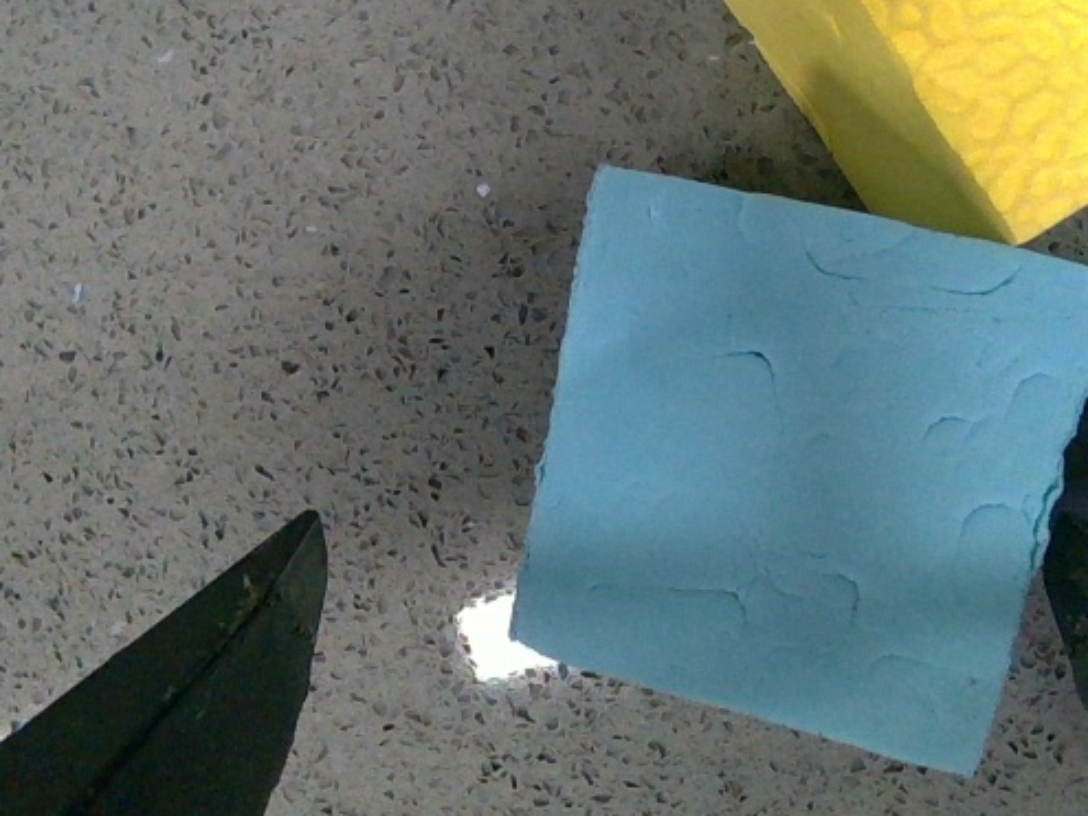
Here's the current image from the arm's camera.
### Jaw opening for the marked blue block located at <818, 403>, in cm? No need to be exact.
Approximately 6 cm.

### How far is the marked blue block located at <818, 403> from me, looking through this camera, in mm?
Approximately 98 mm.

